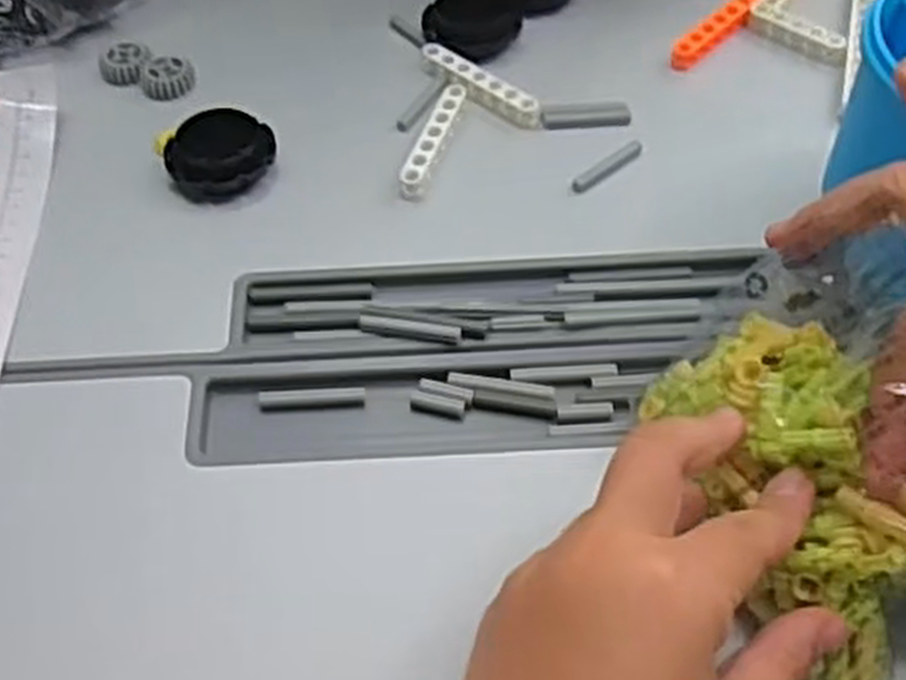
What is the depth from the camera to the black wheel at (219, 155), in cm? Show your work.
Edges: (162, 153), (276, 153)
Physical size parallel to the image plane ~ 5.1 cm
Size in the image = 276 - 162 = 114 px
Focal length ~ 1060 px
Distance from the camera = focal length * physical size / size in the image = 1060 * 5.1 / 114 = 47.4 cm
